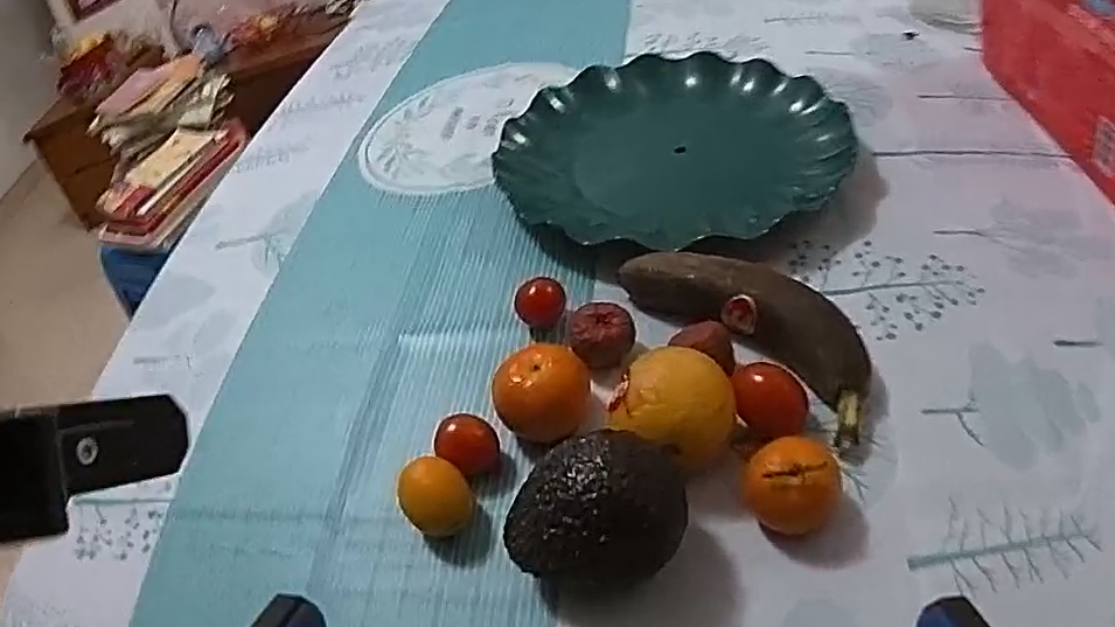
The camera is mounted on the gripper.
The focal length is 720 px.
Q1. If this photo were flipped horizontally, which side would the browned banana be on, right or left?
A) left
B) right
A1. A

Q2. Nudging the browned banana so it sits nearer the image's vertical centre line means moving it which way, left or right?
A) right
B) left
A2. B

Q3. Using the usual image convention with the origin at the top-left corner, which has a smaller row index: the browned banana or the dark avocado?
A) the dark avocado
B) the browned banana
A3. B

